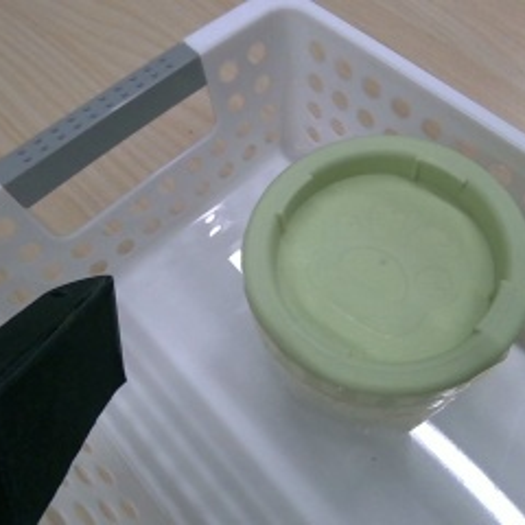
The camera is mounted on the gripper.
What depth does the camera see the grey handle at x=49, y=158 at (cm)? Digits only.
15.3
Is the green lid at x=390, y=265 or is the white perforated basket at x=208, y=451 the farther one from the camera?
white perforated basket
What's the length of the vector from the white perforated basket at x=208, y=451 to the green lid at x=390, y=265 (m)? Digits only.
0.101
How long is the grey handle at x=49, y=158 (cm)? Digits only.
7.8
